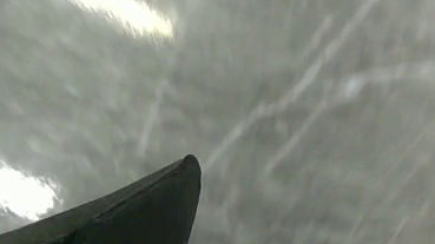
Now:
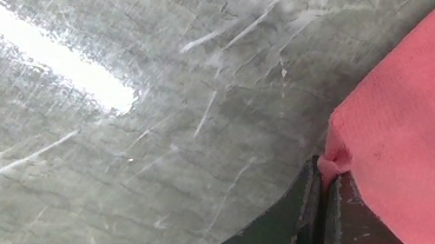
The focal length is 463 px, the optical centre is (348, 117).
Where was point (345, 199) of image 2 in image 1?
on the gripper
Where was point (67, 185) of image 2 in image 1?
out of view
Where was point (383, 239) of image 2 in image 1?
on the gripper
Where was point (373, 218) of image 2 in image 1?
on the gripper
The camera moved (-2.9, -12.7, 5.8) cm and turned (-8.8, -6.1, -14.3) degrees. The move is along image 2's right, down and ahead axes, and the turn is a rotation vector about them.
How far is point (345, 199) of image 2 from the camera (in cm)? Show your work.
In image 1: it moves with the camera, so can't triangulate
Estimated depth ≈ 10.7 cm
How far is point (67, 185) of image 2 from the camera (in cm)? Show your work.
In image 1: out of view, so can't triangulate
Estimated depth ≈ 17.3 cm
